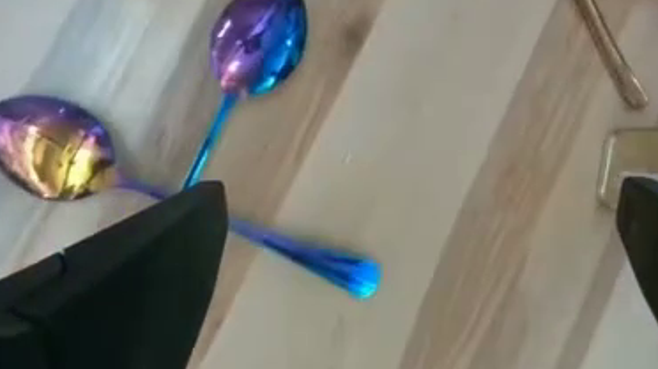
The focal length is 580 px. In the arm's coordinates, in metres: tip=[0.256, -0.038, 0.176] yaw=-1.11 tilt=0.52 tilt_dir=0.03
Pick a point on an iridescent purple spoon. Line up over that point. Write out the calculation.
Iridescent purple spoon: at (48, 143)
Where the gripper would land: (315, 186)
Gap right in the picture ~ -0.120 m
Gap up in the picture ~ 0.018 m
Picture right, in the arm's axes = (cos(yaw), sin(yaw)) = (cos(-1.11), sin(-1.11)) = (0.445, -0.896)
Picture up, in the arm's axes = (-sin(yaw), cos(yaw)) = (0.896, 0.445)
Move = gap right * picture right + gap up * picture up = -0.120 * (0.445, -0.896) + 0.018 * (0.896, 0.445) = (-0.037, 0.116) m
New position = tip + move = (0.256, -0.038) + (-0.037, 0.116) = (0.219, 0.078) m
Distance to move = sqrt((-0.037)**2 + 0.116**2) = 0.122 m
Lined up before the move (within 0.02 m)? 0.122 >= 0.02, so no
